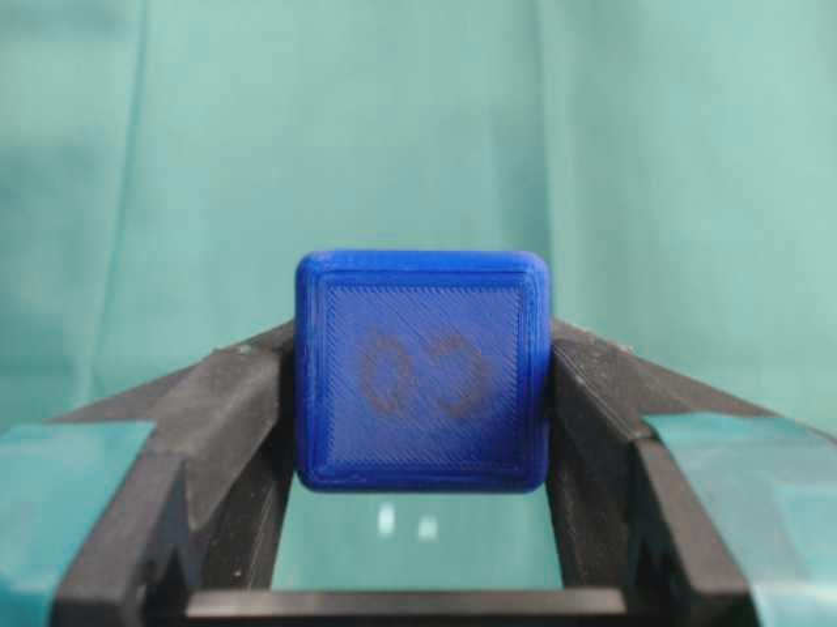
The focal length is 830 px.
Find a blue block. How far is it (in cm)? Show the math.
Position in the image: (423, 346)
Edges: (295, 369), (546, 372)
Apparent span = √((546 - 295)² + (372 - 369)²) = 251 px
Real span ≈ 4.2 cm
Distance from the camera = focal length × real span / apparent span = 830 × 4.2 / 251 = 13.9 cm
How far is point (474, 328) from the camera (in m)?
0.139
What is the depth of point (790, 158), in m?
0.481
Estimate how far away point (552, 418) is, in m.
0.142
